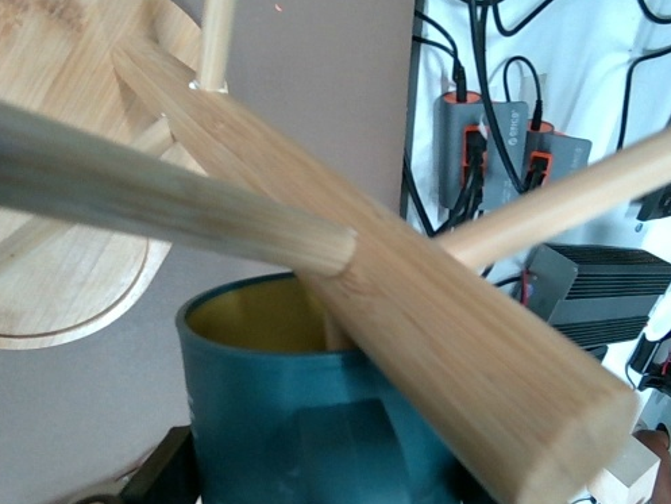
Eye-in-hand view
Tell me which of the spot at (x=64, y=106) and the cup @ (x=317, y=451) is more distant from the lens.
=> spot at (x=64, y=106)
Compared to the spot at (x=259, y=227), how much farther from the lens is the spot at (x=211, y=322)? Answer in cm. Just the number.
=> 7.3
What is the depth value of the thick pole @ (x=400, y=289)? Answer in cm. Just the number.
=> 8.7
I need to know which is nearer the camera, the spot at (x=213, y=334) or the spot at (x=404, y=441).
=> spot at (x=404, y=441)
